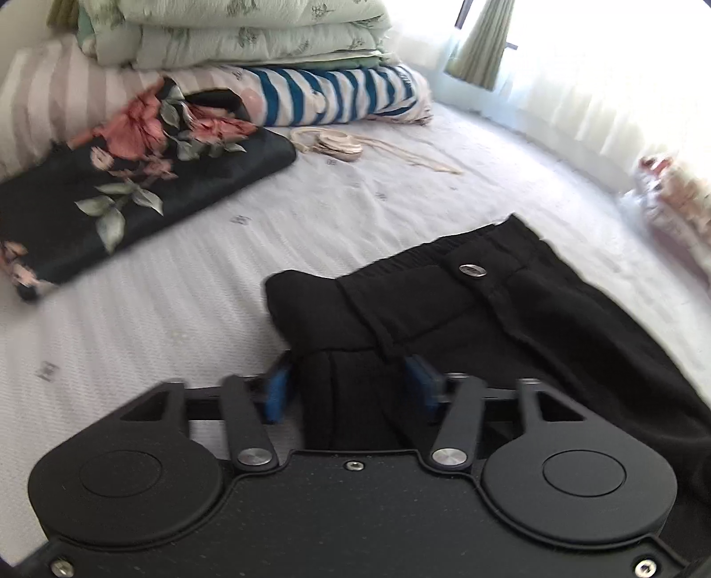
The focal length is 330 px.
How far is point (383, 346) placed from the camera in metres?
0.16

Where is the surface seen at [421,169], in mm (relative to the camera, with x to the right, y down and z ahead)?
(94, -154, 447)

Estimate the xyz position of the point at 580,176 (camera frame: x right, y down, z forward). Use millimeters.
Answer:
(948, -427, 1106)

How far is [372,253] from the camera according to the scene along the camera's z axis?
0.830 feet

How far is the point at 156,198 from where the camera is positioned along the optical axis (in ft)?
0.66

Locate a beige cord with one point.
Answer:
[347,145]

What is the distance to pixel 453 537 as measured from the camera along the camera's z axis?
0.126 ft

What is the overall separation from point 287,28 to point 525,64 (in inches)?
54.10

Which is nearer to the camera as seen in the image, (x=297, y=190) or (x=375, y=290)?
(x=375, y=290)

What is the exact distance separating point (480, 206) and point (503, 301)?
0.723 ft

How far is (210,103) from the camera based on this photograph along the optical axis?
30.5 centimetres

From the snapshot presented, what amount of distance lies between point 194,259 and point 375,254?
13.2 centimetres

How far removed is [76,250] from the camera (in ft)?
0.49

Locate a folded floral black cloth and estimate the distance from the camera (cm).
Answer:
[133, 195], 19.6 cm

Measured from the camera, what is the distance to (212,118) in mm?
295

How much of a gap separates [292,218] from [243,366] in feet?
0.46

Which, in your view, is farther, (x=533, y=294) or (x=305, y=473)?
(x=533, y=294)

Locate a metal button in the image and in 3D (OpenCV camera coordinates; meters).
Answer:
[472, 269], at (0.087, -0.007, 0.235)

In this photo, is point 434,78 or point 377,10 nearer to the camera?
point 377,10

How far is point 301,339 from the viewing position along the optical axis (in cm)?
14.3
